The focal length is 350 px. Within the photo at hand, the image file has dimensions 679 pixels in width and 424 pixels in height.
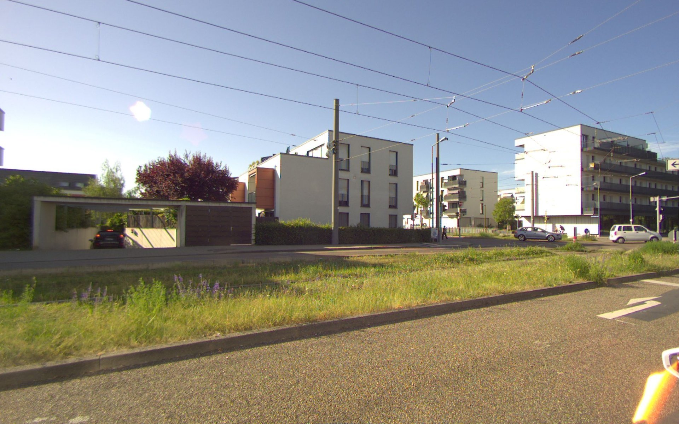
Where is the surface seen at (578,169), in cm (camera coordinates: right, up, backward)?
(3590, 654, -5295)

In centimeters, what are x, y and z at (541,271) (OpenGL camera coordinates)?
(473, -131, -825)

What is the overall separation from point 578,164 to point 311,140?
44.1 meters

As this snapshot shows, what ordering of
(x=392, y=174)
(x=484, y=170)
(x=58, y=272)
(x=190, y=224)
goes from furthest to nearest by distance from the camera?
(x=484, y=170), (x=392, y=174), (x=190, y=224), (x=58, y=272)

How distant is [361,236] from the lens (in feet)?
85.6

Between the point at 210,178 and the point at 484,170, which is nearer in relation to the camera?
the point at 210,178

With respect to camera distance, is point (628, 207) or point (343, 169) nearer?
point (343, 169)

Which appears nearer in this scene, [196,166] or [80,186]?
[196,166]

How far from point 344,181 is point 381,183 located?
12.6ft

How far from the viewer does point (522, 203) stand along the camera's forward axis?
60.7 m

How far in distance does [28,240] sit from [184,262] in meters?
12.7

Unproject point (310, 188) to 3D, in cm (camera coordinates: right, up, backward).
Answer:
(-257, 205, -2831)

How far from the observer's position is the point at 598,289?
740 centimetres

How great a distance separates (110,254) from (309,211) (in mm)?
15191

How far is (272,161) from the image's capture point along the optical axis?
2823cm

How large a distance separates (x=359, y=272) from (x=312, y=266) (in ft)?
4.51

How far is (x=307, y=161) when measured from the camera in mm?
28039

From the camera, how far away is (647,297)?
6.69 meters

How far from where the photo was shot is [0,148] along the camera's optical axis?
28312 mm

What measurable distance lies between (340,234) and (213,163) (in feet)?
43.2

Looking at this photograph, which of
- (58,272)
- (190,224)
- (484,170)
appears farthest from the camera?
(484,170)

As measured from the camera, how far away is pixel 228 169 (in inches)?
1121

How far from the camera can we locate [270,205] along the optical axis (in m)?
27.7
